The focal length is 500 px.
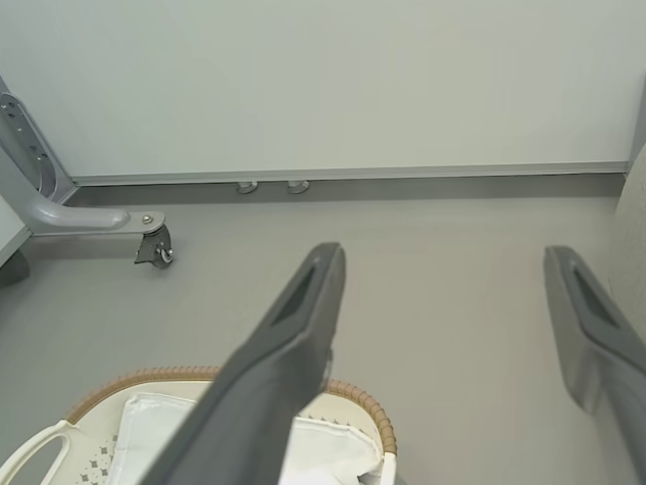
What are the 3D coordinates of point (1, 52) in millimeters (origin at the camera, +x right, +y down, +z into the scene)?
(-465, -280, 812)

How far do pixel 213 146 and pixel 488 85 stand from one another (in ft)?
1.445

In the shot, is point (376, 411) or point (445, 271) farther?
point (445, 271)

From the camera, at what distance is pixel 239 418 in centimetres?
7.4

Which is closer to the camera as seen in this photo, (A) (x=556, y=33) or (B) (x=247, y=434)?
(B) (x=247, y=434)

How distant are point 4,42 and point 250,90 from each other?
361 mm

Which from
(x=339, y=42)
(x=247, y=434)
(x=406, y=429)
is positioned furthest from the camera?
(x=339, y=42)

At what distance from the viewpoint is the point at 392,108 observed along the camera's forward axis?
2.348 feet

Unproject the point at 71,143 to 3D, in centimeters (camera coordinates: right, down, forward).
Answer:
(-40.6, -16.5, 90.7)

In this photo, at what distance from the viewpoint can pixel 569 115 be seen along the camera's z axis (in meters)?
0.651

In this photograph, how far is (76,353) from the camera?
0.756 metres

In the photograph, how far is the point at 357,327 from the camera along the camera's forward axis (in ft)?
2.192

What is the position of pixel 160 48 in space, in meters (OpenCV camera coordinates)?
(-0.223, -0.272, 0.743)

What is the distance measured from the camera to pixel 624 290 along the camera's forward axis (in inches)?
16.24

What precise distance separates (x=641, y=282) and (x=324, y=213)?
0.561m

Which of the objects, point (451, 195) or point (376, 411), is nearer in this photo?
point (376, 411)

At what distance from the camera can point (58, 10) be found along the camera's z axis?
29.20 inches

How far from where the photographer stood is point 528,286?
645 mm

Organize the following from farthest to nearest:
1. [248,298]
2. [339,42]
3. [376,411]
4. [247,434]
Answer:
[248,298] → [339,42] → [376,411] → [247,434]

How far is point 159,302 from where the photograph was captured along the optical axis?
793 millimetres

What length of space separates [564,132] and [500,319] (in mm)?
290

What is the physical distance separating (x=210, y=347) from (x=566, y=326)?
0.657m

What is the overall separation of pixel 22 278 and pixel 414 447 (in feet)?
2.307
